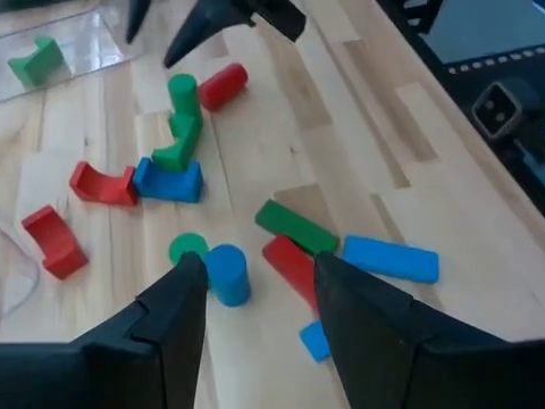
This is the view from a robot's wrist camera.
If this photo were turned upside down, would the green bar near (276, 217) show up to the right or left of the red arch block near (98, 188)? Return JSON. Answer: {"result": "left"}
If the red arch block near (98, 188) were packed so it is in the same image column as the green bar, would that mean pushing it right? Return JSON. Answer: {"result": "yes"}
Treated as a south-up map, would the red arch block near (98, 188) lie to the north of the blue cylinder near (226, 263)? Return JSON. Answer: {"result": "no"}
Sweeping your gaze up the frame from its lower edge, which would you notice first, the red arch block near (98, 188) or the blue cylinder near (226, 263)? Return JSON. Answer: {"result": "the blue cylinder"}
